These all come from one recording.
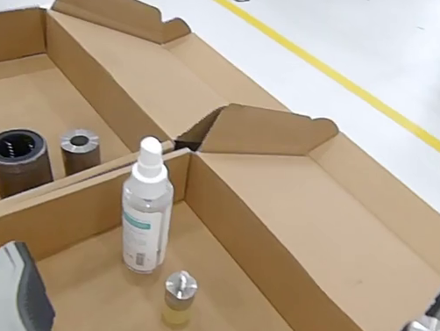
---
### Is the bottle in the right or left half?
left

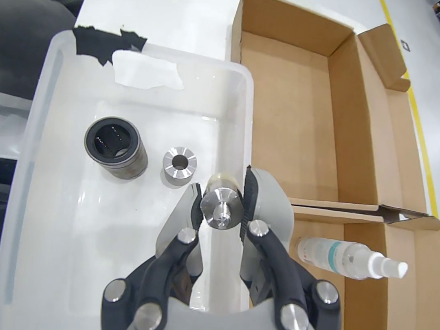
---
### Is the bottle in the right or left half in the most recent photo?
right

